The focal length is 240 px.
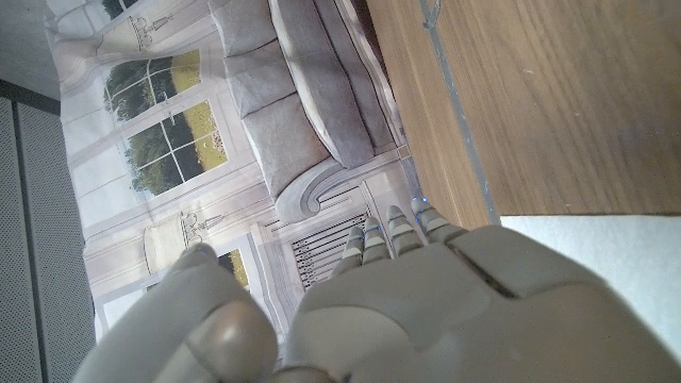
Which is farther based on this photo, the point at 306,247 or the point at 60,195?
the point at 60,195

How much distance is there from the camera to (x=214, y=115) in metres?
0.56

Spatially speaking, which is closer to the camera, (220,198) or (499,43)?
(499,43)

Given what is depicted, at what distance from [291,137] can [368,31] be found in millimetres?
293

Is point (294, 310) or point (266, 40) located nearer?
point (294, 310)

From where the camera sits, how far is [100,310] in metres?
0.56

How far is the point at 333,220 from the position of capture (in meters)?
0.53

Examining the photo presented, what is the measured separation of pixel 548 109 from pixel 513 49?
46 millimetres

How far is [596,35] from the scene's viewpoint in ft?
0.36

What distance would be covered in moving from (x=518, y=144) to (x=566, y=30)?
7.4cm

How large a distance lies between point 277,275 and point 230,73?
0.45 m

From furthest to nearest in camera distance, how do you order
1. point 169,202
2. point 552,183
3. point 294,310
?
point 169,202
point 294,310
point 552,183

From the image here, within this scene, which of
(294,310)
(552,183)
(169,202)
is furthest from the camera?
(169,202)

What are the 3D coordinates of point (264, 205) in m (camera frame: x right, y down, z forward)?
(-0.168, 0.015, 0.548)

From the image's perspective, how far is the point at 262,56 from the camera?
595mm

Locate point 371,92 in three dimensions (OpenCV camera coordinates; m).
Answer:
(0.080, -0.224, 0.539)

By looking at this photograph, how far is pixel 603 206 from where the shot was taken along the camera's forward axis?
0.13 metres

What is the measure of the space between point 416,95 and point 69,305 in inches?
34.15

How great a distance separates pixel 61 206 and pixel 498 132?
924mm

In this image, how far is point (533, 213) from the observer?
0.18 m

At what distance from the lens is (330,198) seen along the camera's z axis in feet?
1.76

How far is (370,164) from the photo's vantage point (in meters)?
0.53

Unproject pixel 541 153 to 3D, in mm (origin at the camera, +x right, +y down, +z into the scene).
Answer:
(140, -29, 162)
